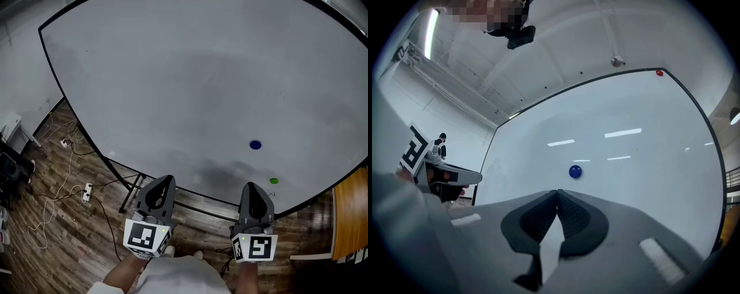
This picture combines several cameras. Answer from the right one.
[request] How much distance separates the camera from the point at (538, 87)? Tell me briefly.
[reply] The point at (538, 87) has a depth from the camera of 215.8 cm.
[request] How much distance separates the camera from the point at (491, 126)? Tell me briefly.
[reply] The point at (491, 126) has a depth from the camera of 240.2 cm.
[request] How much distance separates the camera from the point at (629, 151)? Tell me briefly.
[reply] The point at (629, 151) has a depth from the camera of 14.8 cm.
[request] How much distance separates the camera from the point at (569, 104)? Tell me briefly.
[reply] The point at (569, 104) has a depth from the camera of 30.2 cm.
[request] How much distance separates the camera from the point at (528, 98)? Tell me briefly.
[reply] The point at (528, 98) has a depth from the camera of 247.9 cm.
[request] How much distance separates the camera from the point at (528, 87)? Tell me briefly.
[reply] The point at (528, 87) has a depth from the camera of 217.1 cm.
